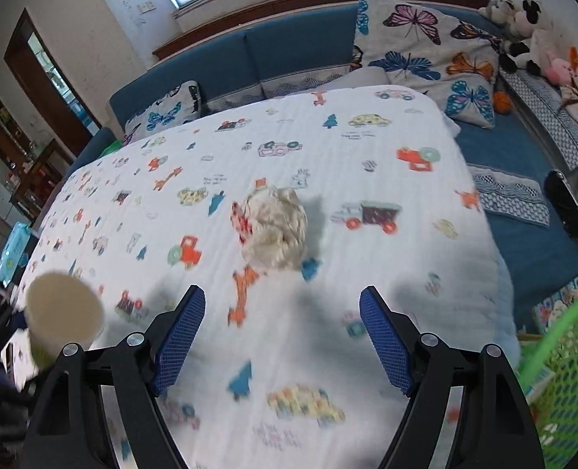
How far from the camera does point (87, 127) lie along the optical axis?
188.8cm

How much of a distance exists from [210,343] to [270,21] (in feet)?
3.716

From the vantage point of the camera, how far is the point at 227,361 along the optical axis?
0.161 meters

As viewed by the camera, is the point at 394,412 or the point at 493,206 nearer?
the point at 394,412

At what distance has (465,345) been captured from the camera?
0.117 meters

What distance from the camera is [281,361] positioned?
0.152 meters

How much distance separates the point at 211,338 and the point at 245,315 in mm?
34

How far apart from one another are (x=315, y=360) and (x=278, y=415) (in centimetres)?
4.6

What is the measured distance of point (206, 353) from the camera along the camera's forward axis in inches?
6.61

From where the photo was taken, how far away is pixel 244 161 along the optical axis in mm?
276

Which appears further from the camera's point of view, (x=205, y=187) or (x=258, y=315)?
(x=205, y=187)

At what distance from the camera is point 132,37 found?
90.1cm

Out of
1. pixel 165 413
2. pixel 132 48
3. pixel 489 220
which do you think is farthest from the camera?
pixel 132 48

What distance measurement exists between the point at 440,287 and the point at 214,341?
0.169 meters

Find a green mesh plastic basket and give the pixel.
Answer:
[564,383]

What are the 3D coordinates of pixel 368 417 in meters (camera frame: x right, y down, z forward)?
(0.050, 0.113, 0.115)

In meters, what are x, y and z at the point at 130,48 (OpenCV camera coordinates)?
(-0.950, -1.112, 0.931)

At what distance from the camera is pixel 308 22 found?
0.707 m
